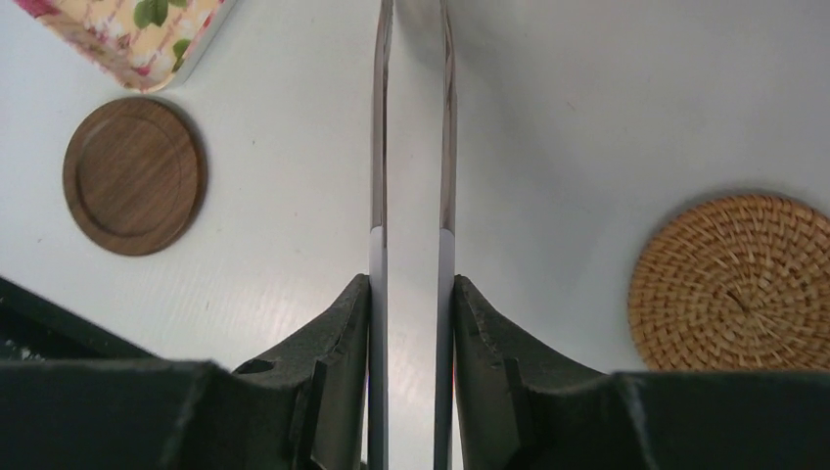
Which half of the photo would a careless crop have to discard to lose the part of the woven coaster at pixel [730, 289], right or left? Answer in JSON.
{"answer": "right"}
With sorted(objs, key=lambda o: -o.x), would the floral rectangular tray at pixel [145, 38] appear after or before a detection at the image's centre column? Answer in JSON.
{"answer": "after"}
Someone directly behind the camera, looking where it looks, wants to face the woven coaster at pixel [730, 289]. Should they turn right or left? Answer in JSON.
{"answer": "right"}
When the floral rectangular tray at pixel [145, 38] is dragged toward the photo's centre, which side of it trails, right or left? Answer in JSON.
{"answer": "left"}
